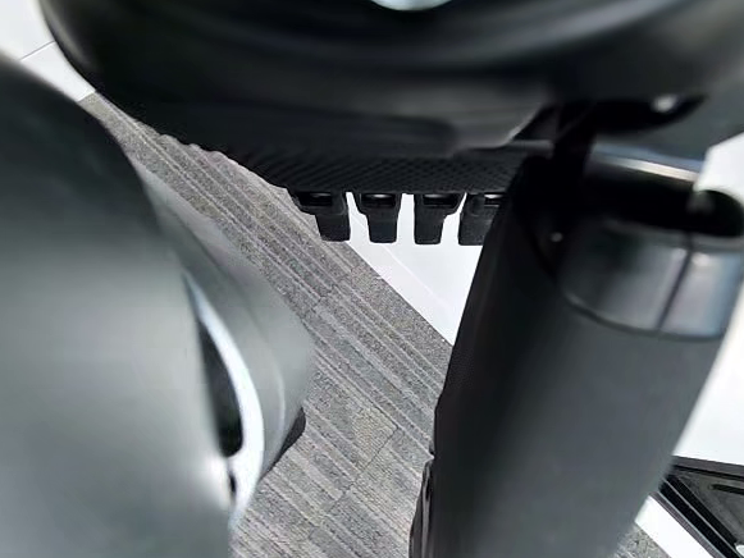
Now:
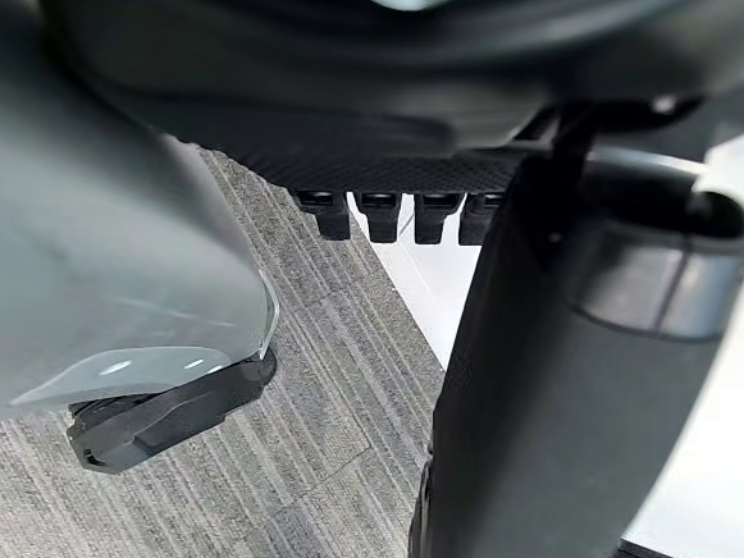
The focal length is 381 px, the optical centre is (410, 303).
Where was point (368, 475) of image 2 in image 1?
[402, 453]
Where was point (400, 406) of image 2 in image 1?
[414, 384]
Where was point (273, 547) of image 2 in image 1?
[336, 537]
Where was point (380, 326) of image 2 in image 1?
[376, 317]
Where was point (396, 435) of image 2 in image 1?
[418, 411]
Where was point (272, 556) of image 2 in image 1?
[337, 545]
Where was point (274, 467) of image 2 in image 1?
[317, 470]
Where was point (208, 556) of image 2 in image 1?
out of view
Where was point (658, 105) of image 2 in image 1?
on the gripper
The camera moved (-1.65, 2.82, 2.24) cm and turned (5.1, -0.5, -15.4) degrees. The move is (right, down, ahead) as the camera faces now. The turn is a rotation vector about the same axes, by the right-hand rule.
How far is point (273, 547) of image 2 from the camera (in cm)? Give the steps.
Same point in image 1: (336, 537)
Lens distortion: small
With the camera's turn undone = (336, 537) rotated by (-5.1, 0.5, 15.4) degrees = (268, 555)
Disparity in y = 555 - 547 = 8 px, too small to triangulate
Depth ~ 56.6 cm
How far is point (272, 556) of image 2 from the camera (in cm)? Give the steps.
Same point in image 1: (337, 545)
Lens distortion: small
With the camera's turn undone = (337, 545) rotated by (-5.1, 0.5, 15.4) degrees = (266, 564)
Disparity in y = 564 - 556 = 8 px, too small to triangulate
Depth ~ 56.3 cm
